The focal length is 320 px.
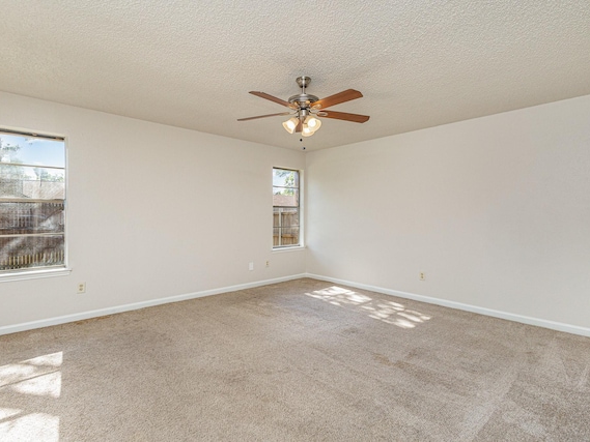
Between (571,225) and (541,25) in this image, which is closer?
(541,25)

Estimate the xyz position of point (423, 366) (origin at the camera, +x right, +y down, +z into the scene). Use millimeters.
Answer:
(1063, 1211, 2634)

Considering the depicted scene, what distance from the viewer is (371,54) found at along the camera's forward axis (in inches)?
95.7

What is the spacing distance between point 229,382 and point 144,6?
8.45 feet

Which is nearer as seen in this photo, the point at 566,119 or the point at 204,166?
the point at 566,119

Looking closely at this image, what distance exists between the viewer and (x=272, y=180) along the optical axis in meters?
5.69

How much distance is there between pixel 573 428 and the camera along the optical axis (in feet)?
6.26

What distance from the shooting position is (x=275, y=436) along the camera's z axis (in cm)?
179

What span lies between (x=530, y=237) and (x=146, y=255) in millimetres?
4735

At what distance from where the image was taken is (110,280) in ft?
12.8

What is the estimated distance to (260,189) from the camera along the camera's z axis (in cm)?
550

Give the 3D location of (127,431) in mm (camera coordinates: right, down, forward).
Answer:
(-971, 1215, 1803)

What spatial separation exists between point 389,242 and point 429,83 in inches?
102

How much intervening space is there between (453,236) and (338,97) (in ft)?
9.25

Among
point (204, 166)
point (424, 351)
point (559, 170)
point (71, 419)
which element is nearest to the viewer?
point (71, 419)

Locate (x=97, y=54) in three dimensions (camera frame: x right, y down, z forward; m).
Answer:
(-1.54, -1.30, 2.43)

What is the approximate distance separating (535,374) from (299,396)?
1.91 metres

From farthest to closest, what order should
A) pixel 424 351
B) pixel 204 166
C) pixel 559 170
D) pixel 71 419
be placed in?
pixel 204 166 → pixel 559 170 → pixel 424 351 → pixel 71 419

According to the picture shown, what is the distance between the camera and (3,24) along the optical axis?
2063 millimetres

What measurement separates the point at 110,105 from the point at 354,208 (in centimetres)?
381

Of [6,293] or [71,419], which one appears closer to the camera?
[71,419]

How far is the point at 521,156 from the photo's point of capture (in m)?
3.71

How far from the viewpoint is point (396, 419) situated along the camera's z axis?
76.9 inches
